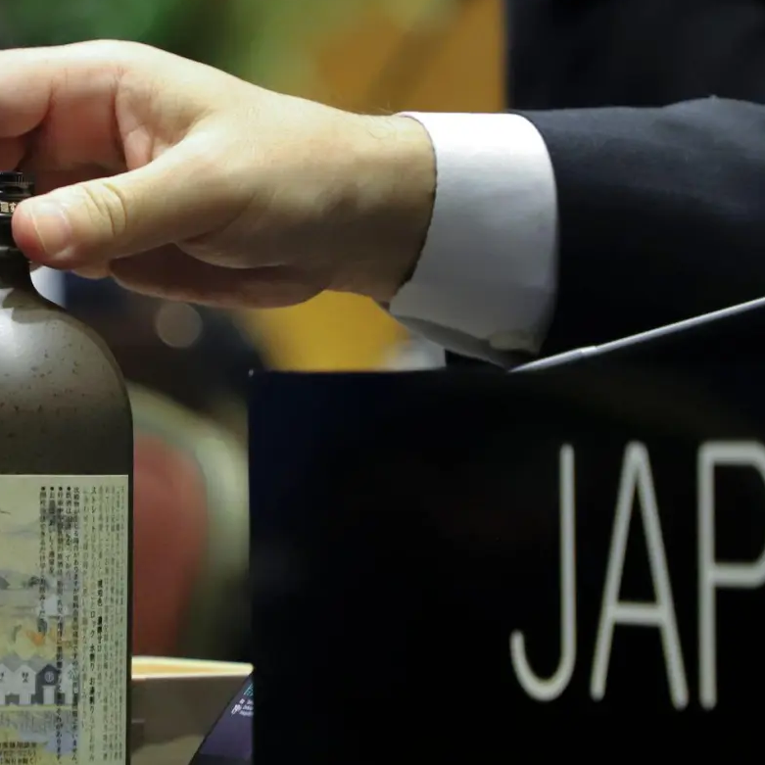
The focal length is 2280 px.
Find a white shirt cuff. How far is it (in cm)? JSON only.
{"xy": [487, 238], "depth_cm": 67.7}
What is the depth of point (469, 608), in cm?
46.0
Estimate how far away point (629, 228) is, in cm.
65.6
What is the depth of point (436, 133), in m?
0.677
